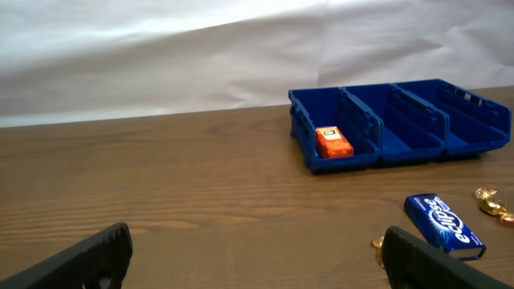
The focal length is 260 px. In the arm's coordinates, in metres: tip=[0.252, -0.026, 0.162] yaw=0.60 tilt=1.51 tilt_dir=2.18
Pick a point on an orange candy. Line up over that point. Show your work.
Orange candy: pixel (334, 147)
Spot straight below the gripper: below the picture
Offset right in the picture: about 0.099 m
Offset up in the picture: about 0.270 m
Picture right, in the arm's axes = (cos(yaw), sin(yaw)) = (cos(0.60), sin(0.60)) = (0.825, 0.565)
Picture up, in the arm's axes = (-sin(yaw), cos(yaw)) = (-0.565, 0.825)
Move = offset right * picture right + offset up * picture up = 0.099 * (0.825, 0.565) + 0.270 * (-0.565, 0.825) = (-0.071, 0.279) m
New position = tip + move = (0.252, -0.026) + (-0.071, 0.279) = (0.181, 0.253) m
Length of the move = sqrt((-0.071)^2 + 0.279^2) = 0.288 m
Lined up to begin with (within 0.02 m)? 0.288 >= 0.02, so no
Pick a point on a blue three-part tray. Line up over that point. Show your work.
Blue three-part tray: pixel (420, 120)
Spot straight below the gripper: below the picture
Offset right in the picture: about 0.244 m
Offset up in the picture: about 0.329 m
Picture right, in the arm's axes = (cos(yaw), sin(yaw)) = (cos(0.60), sin(0.60)) = (0.825, 0.565)
Picture up, in the arm's axes = (-sin(yaw), cos(yaw)) = (-0.565, 0.825)
Move = offset right * picture right + offset up * picture up = 0.244 * (0.825, 0.565) + 0.329 * (-0.565, 0.825) = (0.015, 0.409) m
New position = tip + move = (0.252, -0.026) + (0.015, 0.409) = (0.267, 0.383) m
Length of the move = sqrt(0.015^2 + 0.409^2) = 0.409 m
Lined up to begin with (within 0.02 m)? 0.409 >= 0.02, so no
